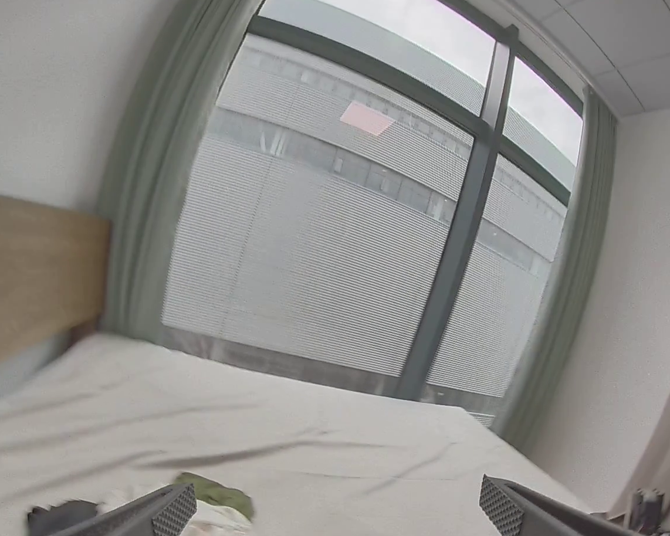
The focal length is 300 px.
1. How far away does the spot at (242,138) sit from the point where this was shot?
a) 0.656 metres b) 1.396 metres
b) 1.396 metres
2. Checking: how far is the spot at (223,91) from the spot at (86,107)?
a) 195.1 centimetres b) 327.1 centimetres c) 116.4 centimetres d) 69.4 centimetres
d) 69.4 centimetres
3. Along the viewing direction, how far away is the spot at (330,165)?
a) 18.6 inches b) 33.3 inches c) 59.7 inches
c) 59.7 inches
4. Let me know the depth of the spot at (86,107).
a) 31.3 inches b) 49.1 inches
a) 31.3 inches
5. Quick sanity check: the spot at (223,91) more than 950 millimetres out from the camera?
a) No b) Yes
b) Yes
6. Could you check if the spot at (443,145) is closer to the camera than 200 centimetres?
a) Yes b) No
a) Yes
